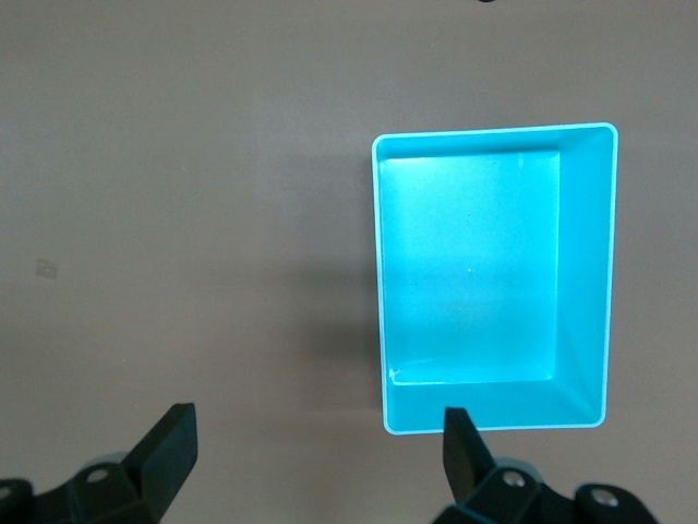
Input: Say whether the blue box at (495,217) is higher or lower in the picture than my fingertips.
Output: higher
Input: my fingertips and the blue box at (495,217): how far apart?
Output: 16.6 inches
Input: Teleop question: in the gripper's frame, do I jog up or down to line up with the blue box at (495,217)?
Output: up
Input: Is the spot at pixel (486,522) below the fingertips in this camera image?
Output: yes
